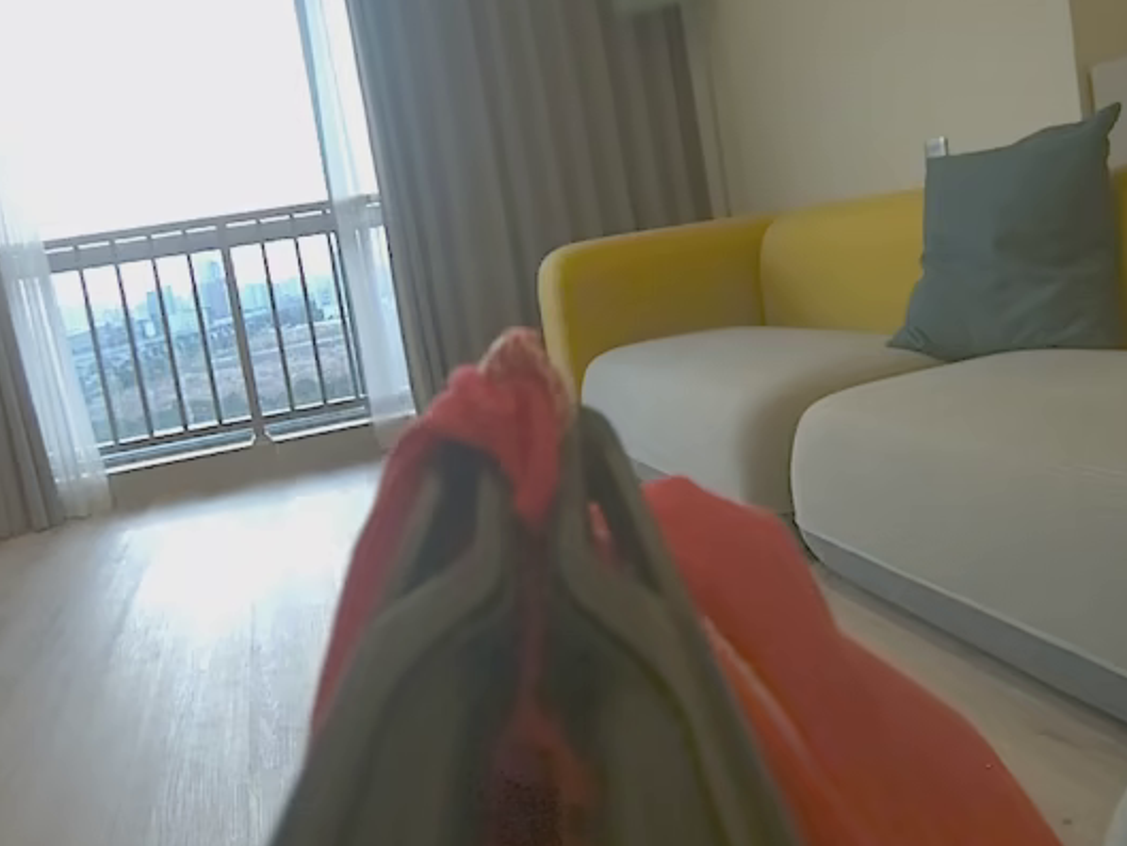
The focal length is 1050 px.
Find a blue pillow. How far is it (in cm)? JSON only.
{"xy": [1019, 239], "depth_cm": 184.4}
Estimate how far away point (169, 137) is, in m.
3.515
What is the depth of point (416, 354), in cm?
364.0
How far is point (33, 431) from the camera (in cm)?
325.0
